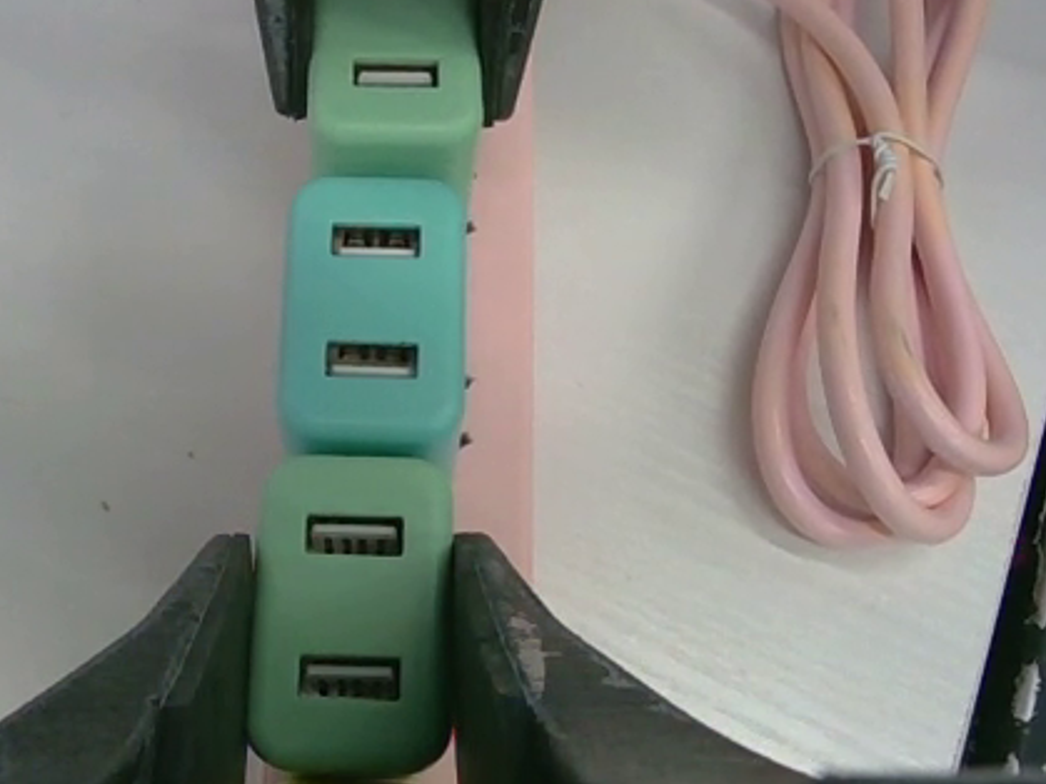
what depth is the teal plug at pixel (378, 233) at
[mm] Number only.
153
Can the hand, opened 10 millimeters, get around the teal plug at pixel (378, 233)? Reply YES or NO.
NO
